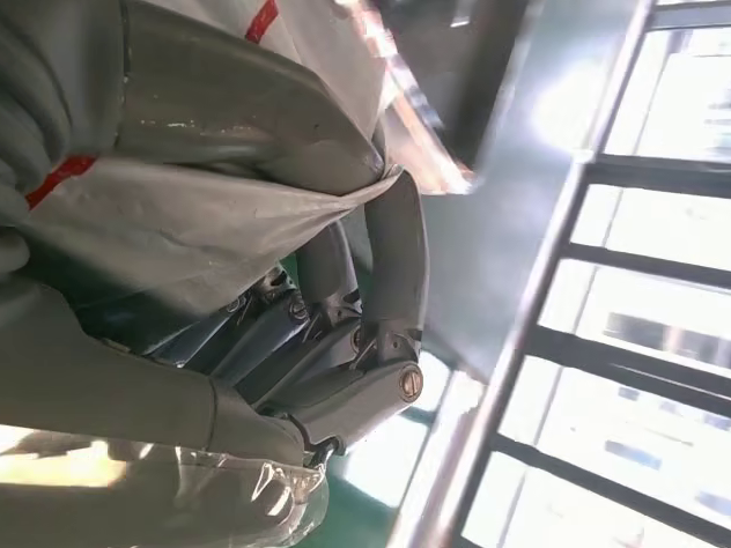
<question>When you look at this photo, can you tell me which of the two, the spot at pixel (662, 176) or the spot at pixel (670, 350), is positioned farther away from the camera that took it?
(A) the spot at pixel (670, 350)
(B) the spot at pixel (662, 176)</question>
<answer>B</answer>
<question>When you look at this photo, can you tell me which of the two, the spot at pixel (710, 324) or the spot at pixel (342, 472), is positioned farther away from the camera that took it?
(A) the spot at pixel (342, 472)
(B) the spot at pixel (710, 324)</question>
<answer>B</answer>
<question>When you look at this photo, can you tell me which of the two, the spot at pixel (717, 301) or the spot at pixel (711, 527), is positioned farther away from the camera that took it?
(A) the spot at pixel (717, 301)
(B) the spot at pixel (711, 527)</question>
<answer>A</answer>
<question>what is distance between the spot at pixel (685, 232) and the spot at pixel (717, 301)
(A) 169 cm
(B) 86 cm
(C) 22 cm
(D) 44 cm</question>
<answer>D</answer>
